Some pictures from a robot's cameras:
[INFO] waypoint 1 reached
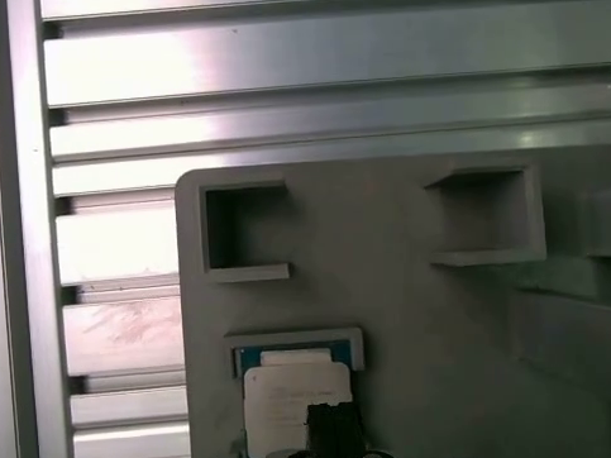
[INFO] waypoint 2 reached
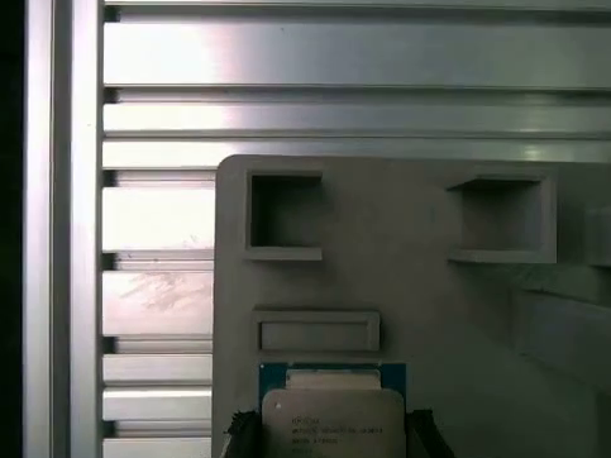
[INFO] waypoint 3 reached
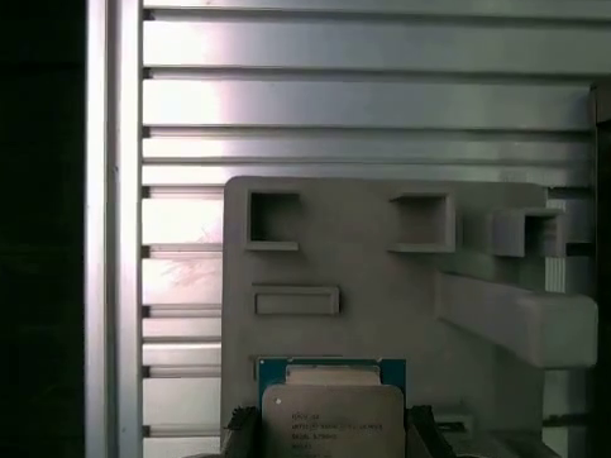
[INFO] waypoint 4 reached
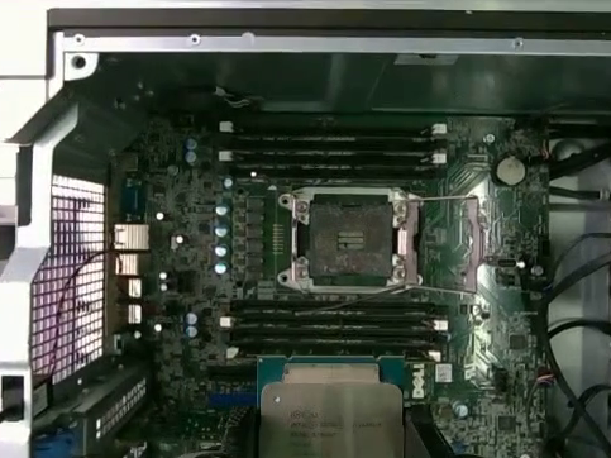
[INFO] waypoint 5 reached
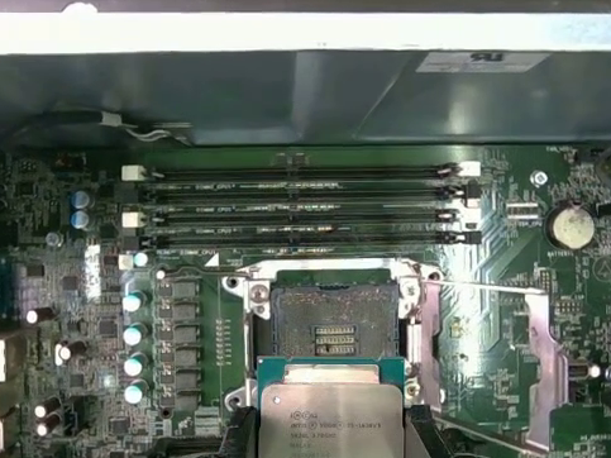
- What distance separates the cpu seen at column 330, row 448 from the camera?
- Depth: 5.8 in.
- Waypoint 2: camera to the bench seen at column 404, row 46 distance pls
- Somewhere near 9.6 in.
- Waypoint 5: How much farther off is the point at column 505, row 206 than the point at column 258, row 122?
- It's 1.9 in farther away.
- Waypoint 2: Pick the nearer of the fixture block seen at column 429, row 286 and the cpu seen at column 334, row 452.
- The cpu is the nearer one.
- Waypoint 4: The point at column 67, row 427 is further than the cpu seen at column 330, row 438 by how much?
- My estimate is 3.9 in.
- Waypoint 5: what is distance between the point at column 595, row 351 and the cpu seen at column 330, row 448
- About 6.4 in apart.
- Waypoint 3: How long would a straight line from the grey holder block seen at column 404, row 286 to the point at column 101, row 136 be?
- Close to 8.8 in.
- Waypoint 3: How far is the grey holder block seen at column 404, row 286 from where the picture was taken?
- It's roughly 13.2 in from the lens.
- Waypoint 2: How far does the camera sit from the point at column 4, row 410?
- About 41.3 in.
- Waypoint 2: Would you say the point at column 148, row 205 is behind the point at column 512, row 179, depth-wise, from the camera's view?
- Yep
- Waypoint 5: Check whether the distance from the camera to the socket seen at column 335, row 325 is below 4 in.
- Nope
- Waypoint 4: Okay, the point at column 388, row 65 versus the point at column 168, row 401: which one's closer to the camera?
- The point at column 388, row 65 is nearer the lens.
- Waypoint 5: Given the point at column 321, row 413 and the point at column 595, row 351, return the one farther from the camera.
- The point at column 595, row 351, it's more distant.
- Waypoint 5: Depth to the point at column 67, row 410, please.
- Around 8.8 in.
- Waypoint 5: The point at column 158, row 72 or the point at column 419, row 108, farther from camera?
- My answer is the point at column 419, row 108.
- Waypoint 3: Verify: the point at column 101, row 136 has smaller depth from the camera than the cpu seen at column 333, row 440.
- Nope
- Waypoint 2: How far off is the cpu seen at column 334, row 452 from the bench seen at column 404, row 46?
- My estimate is 7.3 in.
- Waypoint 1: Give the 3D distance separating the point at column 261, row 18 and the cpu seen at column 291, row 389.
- Estimated: 6.4 in.
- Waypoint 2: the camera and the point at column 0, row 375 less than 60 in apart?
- Yep
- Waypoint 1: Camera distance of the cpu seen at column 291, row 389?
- Looks like 7.9 in.
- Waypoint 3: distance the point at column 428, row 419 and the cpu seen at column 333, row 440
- Somewhere around 1.1 in.
